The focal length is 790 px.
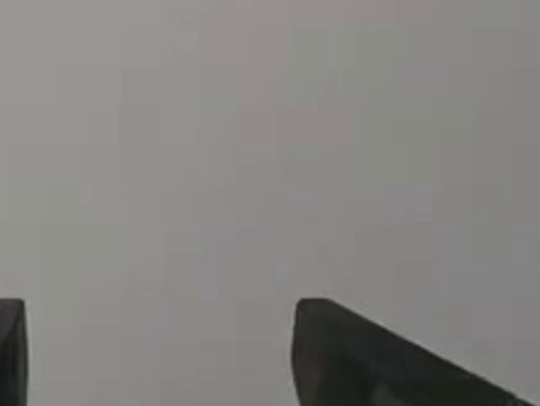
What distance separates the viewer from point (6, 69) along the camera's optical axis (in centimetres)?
22.7

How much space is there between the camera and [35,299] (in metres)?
0.19

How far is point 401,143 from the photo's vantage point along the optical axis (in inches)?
9.59

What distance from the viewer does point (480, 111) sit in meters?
0.26

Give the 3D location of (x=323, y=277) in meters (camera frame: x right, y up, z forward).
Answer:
(0.012, -0.019, 0.211)

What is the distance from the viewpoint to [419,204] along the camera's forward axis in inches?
9.13

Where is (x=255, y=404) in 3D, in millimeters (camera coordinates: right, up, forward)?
(-4, -46, 186)

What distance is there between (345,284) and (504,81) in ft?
0.32

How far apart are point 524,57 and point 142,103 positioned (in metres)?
0.13

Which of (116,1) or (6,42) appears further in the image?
(116,1)

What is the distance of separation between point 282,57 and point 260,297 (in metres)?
0.09

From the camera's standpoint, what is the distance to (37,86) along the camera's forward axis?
226mm

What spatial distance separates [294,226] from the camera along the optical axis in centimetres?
21.8

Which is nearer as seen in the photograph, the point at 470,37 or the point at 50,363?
the point at 50,363

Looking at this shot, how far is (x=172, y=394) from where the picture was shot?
18.3 centimetres

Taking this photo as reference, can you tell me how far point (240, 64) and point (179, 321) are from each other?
91mm

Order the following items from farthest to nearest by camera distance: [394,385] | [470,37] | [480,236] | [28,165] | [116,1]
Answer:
1. [470,37]
2. [116,1]
3. [480,236]
4. [28,165]
5. [394,385]

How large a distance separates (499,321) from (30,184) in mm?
125

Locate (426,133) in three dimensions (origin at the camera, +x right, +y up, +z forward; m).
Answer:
(0.044, 0.020, 0.248)

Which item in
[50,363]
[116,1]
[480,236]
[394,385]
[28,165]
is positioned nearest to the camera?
[394,385]

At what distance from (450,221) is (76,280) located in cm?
10.3

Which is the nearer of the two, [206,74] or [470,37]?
[206,74]

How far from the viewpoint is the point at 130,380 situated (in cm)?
18.2
